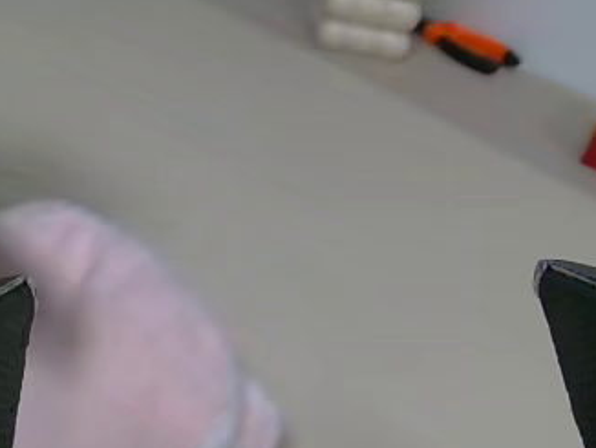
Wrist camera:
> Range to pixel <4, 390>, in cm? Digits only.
8.7
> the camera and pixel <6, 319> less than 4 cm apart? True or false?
false
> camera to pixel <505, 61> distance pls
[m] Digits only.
0.738
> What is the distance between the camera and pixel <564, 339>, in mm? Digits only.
98
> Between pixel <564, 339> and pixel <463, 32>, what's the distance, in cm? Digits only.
69.4
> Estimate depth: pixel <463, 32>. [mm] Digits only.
748
